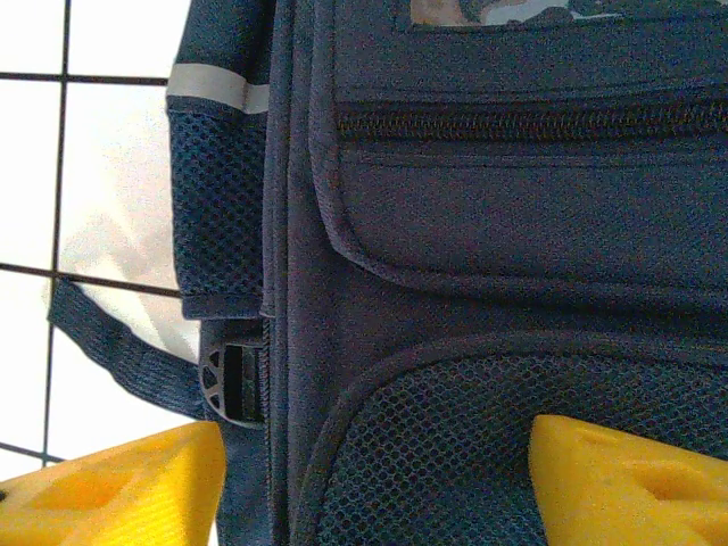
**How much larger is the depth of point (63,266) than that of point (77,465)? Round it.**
The gap is 16cm.

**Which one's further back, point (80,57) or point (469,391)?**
Point (80,57) sits farther back.

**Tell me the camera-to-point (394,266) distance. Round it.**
Somewhere near 11cm.

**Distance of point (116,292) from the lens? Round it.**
Maybe 23cm.

